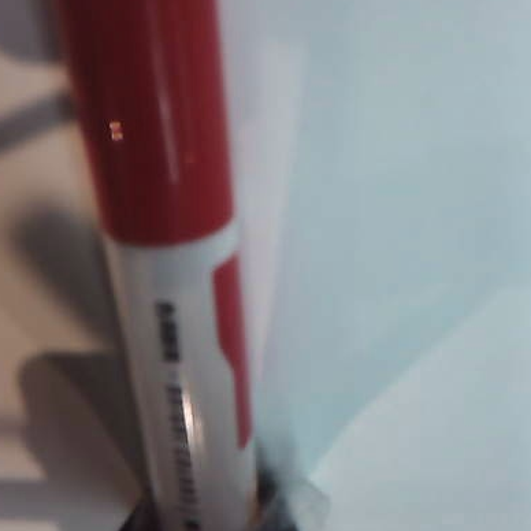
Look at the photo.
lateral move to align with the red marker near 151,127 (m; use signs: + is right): -0.004
